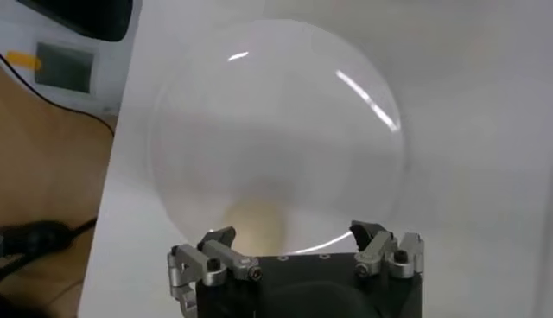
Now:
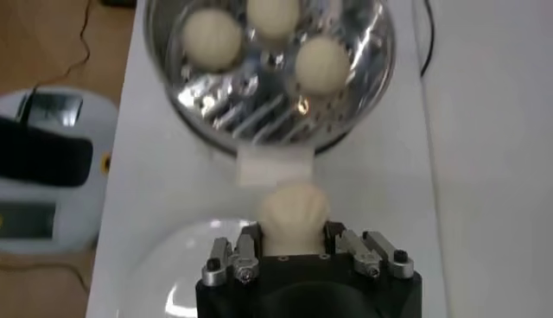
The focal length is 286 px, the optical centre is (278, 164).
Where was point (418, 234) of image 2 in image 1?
[536, 106]
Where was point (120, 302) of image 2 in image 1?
[161, 100]
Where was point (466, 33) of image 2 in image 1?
out of view
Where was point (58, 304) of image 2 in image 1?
[93, 167]
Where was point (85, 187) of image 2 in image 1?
[122, 42]
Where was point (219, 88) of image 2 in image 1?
out of view
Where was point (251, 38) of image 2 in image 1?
out of view
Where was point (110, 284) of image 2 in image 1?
[150, 83]
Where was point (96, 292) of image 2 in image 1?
[133, 88]
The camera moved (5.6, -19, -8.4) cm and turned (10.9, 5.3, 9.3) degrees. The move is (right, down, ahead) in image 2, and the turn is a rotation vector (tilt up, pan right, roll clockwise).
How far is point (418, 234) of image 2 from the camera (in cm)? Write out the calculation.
Match in image 1: (536, 106)
Lens distortion: small
Corrected for the turn = (536, 106) rotated by (-10.9, -5.3, -9.3) degrees = (478, 129)
Disparity in y = 129 - 234 = -105 px
Pixels from centre = 129 - 164 = -35 px
Depth = (focal length * move down - pixels from centre * move ahead) / disparity = (286 * (-19) - (-35) * (-8.4)) / (-105) = (-5434 - 294) / (-105) = -5728 / (-105) = 54.6 cm
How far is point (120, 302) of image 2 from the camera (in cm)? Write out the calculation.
Match in image 1: (161, 100)
Lens distortion: small
Corrected for the turn = (161, 100) rotated by (-10.9, -5.3, -9.3) degrees = (127, 176)
Disparity in y = 176 - 302 = -126 px
Pixels from centre = 176 - 164 = 12 px
Depth = (focal length * move down - pixels from centre * move ahead) / disparity = (286 * (-19) - 12 * (-8.4)) / (-126) = (-5434 - (-100.8)) / (-126) = -5333.2 / (-126) = 42.3 cm
